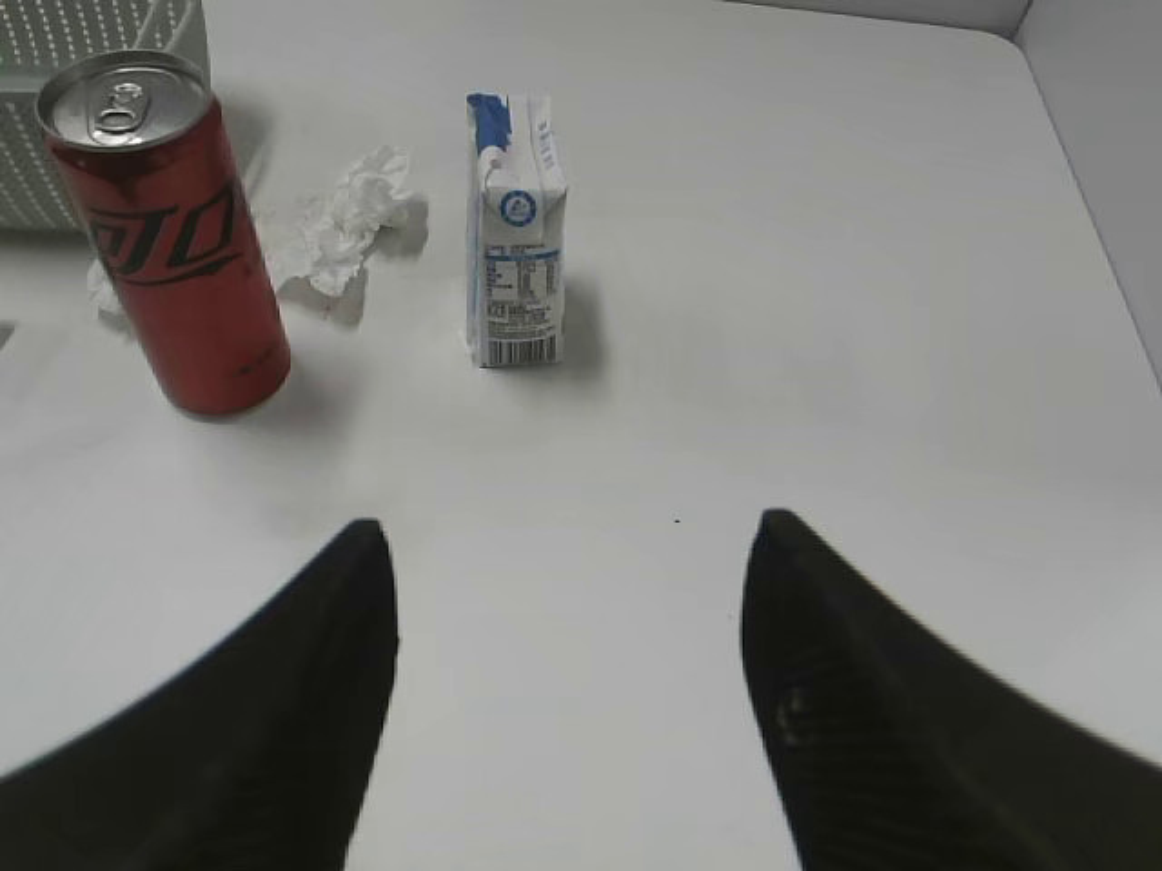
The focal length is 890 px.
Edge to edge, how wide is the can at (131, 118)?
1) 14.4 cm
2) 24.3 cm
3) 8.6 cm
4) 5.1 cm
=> 4) 5.1 cm
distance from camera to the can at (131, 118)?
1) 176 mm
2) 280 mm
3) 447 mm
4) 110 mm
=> 2) 280 mm
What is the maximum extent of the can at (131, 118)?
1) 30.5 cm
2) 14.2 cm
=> 2) 14.2 cm
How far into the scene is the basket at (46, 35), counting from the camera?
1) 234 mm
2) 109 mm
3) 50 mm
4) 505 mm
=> 4) 505 mm
